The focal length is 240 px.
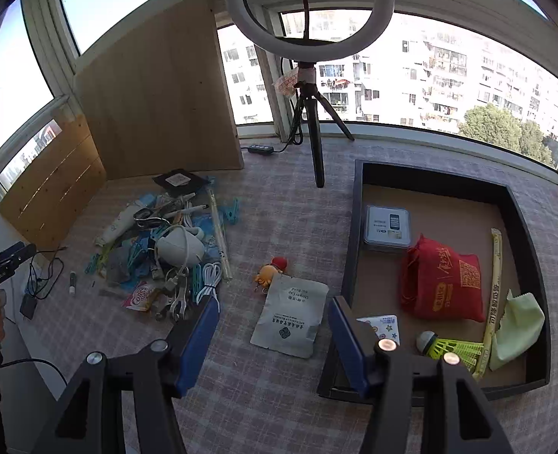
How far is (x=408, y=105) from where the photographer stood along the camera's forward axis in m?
0.430

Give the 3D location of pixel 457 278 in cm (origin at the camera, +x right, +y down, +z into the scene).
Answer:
(20.9, 5.7, 21.0)

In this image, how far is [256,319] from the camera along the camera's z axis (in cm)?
28.2

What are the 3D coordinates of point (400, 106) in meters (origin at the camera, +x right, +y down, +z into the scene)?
(0.281, -0.281, 0.440)

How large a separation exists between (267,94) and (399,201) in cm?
35.5

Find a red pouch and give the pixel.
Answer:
(439,282)

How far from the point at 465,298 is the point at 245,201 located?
0.383 m

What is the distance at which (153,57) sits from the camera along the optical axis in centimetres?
36.0

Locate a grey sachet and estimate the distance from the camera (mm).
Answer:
(291, 316), 263 mm

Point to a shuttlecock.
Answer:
[451,349]

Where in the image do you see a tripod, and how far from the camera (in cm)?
(312,137), 38.9 cm

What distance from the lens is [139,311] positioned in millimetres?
315

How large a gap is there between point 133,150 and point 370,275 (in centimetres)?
65.5

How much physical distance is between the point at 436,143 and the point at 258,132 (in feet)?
1.449

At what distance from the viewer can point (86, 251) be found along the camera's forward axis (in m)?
0.444

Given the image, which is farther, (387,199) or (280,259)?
(387,199)

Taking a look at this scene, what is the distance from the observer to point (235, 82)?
19.72 inches

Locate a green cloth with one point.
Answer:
(520, 328)

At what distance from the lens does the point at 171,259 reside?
0.312 m

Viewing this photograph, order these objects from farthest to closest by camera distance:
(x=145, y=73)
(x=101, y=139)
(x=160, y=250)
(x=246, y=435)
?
1. (x=101, y=139)
2. (x=145, y=73)
3. (x=160, y=250)
4. (x=246, y=435)

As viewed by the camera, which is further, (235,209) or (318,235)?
(235,209)

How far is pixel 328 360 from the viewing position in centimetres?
19.4

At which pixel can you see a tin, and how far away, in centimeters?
[386, 223], 30.6 centimeters
